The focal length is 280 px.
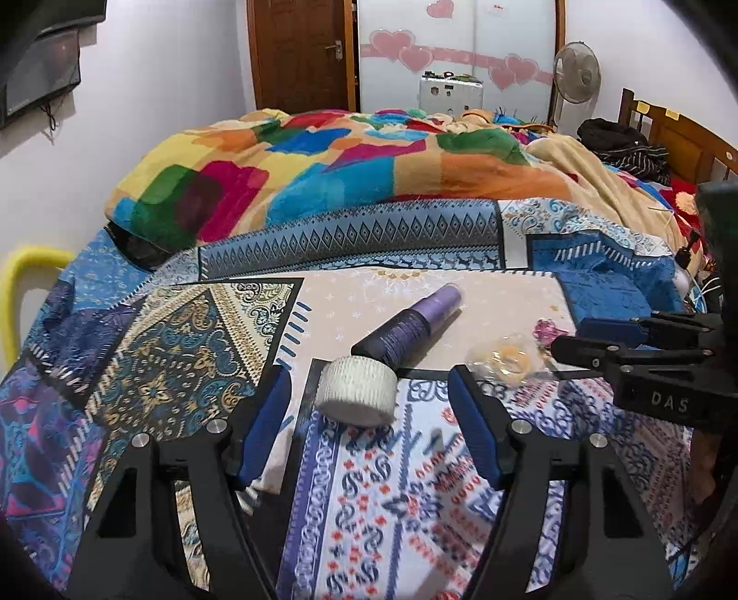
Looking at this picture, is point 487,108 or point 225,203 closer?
point 225,203

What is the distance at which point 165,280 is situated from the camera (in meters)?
0.379

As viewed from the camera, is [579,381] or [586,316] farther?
[586,316]

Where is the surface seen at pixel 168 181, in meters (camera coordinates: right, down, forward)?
(-0.339, -0.196, 0.358)

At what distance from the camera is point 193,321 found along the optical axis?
0.654ft

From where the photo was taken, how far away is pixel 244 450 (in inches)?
2.53

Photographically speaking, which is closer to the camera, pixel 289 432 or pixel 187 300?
pixel 289 432

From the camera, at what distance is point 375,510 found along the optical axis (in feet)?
0.348

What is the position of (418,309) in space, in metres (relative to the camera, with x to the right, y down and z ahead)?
(0.028, 0.007, 0.165)

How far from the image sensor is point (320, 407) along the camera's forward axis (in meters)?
0.125

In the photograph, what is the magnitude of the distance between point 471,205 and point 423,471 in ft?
0.853

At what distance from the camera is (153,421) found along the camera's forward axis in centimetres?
13.6

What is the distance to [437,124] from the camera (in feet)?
2.513

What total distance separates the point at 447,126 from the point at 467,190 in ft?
2.118

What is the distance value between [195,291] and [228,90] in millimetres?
2371

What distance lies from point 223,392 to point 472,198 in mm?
296

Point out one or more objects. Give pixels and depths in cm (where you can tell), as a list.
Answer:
- bright multicoloured blanket [323,171]: 35.2 cm
- yellow bar [8,296]
- purple bottle [411,330]: 15.2 cm
- pink hair clip [547,330]: 17.5 cm
- white tape roll [358,390]: 11.7 cm
- yellow ring [505,358]

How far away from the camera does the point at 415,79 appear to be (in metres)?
1.419
